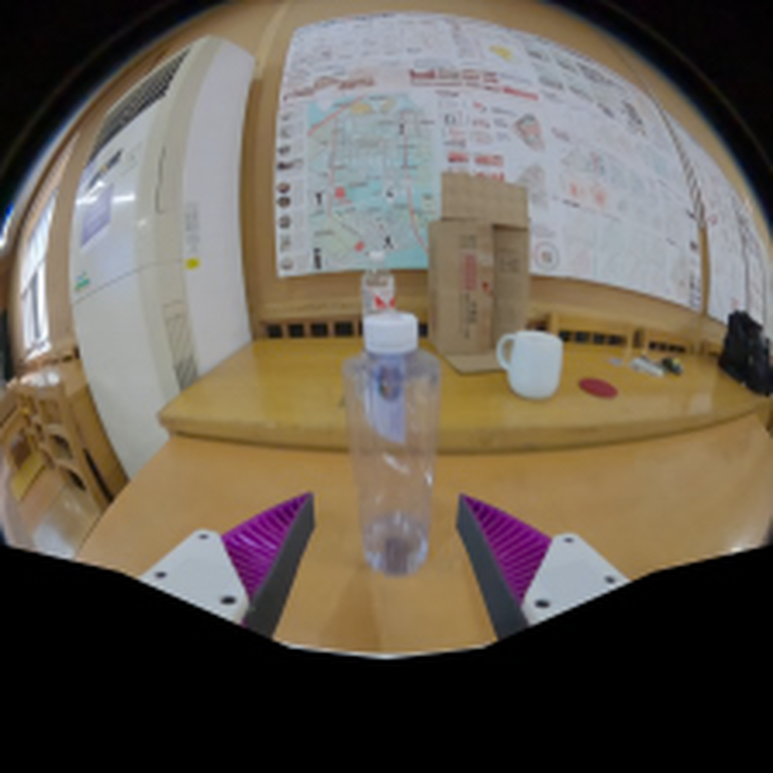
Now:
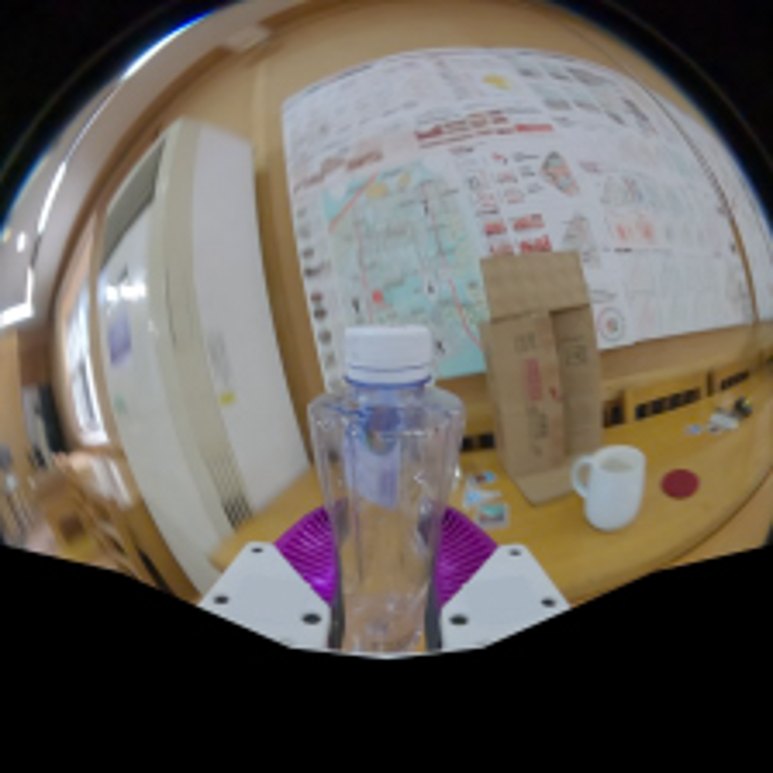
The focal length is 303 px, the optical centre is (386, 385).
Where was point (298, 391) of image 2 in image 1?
[250, 268]
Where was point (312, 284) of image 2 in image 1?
[281, 176]
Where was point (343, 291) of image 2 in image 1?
[309, 185]
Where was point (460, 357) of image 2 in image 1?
[406, 252]
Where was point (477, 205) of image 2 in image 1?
[448, 136]
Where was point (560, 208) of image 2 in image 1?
[522, 157]
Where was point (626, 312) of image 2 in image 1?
[562, 250]
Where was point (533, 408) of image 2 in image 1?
[465, 296]
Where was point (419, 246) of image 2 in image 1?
[387, 158]
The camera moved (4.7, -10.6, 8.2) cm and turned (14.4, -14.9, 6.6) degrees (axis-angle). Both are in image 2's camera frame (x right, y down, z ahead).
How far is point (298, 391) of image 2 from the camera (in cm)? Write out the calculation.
In image 1: (250, 268)
Lens distortion: too large to triangulate
Estimated depth ≈ 87.0 cm
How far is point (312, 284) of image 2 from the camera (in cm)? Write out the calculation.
In image 1: (281, 176)
Lens distortion: too large to triangulate
Estimated depth ≈ 79.0 cm
